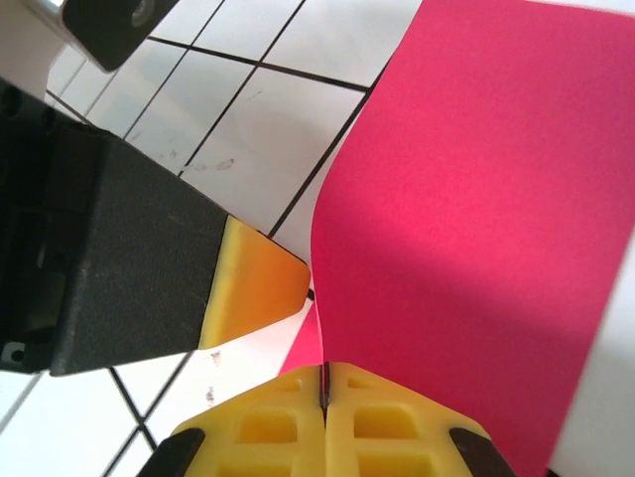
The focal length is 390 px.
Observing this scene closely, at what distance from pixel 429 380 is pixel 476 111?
0.359 feet

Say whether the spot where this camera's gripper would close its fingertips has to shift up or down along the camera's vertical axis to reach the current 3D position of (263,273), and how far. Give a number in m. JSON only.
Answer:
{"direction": "up", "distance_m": 0.026}

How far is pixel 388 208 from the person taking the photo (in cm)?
16.7

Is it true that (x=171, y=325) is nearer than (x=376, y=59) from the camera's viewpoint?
Yes

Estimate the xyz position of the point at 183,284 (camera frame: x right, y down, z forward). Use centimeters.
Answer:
(-3.4, 1.1, 9.8)

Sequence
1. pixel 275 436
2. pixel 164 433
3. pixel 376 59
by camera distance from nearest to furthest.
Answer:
1. pixel 275 436
2. pixel 164 433
3. pixel 376 59

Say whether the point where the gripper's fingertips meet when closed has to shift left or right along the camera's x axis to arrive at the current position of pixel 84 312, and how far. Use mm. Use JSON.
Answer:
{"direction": "left", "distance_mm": 58}

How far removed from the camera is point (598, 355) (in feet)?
0.370

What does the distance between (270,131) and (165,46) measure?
0.197 metres

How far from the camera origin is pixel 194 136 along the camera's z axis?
0.872 ft

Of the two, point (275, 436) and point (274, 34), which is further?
point (274, 34)

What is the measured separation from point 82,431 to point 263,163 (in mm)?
175

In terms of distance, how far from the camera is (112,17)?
105 millimetres

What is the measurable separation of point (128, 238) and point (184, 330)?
2.6 cm

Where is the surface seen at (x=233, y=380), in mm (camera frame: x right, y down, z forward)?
(-37, 61, 173)

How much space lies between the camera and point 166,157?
0.898 ft

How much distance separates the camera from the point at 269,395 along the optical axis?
0.075 m

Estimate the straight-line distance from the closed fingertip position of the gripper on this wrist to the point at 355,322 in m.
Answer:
0.062

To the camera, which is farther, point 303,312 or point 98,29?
point 303,312

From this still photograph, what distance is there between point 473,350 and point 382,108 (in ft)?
0.389

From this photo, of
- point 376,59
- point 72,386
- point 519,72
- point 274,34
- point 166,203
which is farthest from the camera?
point 274,34

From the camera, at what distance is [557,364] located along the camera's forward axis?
0.117 metres

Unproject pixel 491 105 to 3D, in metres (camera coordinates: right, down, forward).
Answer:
(0.072, -0.056, 0.161)

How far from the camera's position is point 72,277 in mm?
94

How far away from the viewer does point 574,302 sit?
4.76 inches

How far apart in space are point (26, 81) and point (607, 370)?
190 millimetres

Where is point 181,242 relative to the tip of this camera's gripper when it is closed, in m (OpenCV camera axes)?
(-0.036, -0.034, 0.005)
